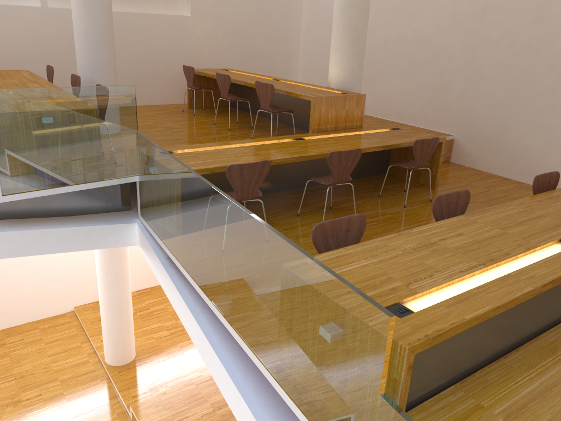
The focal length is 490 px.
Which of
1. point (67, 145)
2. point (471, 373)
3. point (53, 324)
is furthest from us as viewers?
point (53, 324)

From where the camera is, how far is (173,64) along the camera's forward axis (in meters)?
7.89

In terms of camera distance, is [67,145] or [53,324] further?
[53,324]

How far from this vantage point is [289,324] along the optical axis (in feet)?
7.29

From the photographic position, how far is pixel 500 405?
192 cm

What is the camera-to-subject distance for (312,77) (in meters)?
9.01

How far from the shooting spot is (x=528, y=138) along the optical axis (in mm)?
5879

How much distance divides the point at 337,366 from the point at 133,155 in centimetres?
292

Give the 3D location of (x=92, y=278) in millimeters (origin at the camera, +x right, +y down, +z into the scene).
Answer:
(-3195, 1158, 8249)

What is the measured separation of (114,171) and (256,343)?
226cm

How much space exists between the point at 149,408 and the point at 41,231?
3090 millimetres

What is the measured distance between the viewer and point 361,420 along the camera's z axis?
1.83 meters

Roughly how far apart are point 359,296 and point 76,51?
196 inches

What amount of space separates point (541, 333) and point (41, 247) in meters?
3.55

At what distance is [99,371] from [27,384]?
0.91 m

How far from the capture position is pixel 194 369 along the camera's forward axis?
22.6ft

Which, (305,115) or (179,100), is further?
(179,100)

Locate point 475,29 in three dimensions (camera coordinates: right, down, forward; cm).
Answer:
(249, -232, 622)

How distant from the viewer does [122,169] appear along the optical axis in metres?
4.16

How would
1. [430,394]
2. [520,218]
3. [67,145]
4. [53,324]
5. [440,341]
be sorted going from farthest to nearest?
[53,324] → [67,145] → [520,218] → [430,394] → [440,341]

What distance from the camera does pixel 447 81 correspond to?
21.9ft

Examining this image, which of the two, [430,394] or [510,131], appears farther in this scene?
[510,131]

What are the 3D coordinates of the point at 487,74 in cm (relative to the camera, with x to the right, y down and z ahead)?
(264, -172, 618)
